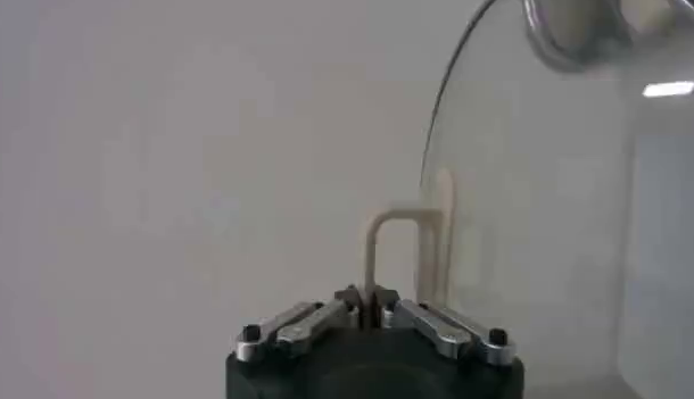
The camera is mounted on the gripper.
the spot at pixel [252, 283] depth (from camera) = 62.3 centimeters
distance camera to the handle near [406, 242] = 57.2 centimeters
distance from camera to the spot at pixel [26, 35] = 58.3 centimeters
